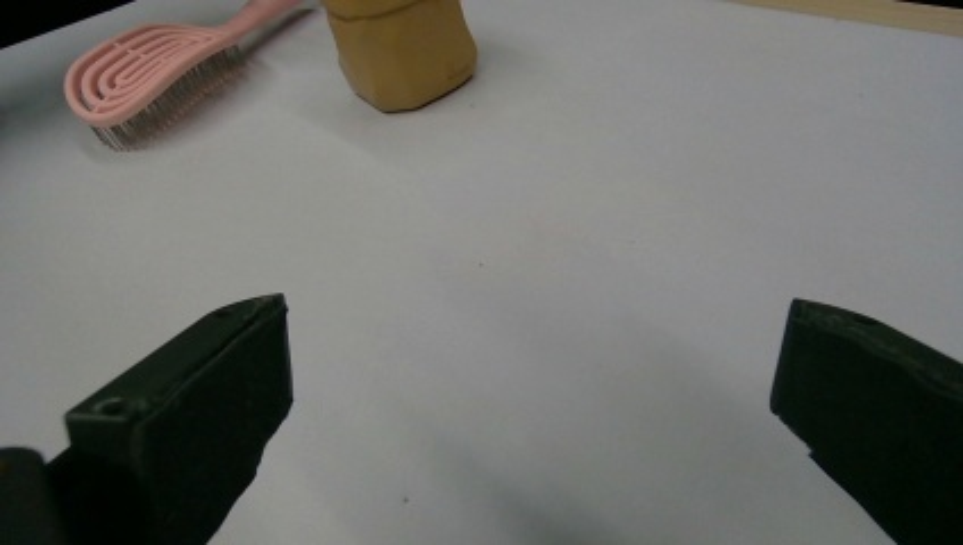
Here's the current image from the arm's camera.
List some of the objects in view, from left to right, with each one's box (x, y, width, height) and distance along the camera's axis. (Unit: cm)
pink hair brush: [64, 0, 238, 150], 30.0 cm
tan cup: [320, 0, 157, 111], 27.3 cm

